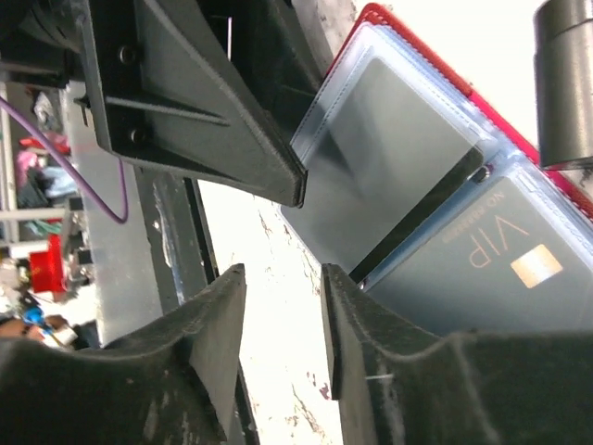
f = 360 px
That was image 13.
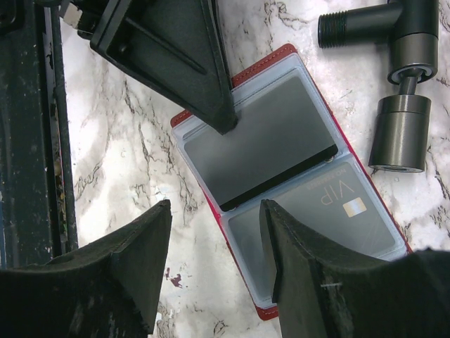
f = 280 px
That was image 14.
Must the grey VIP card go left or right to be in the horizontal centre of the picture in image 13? left
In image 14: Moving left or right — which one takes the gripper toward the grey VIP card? right
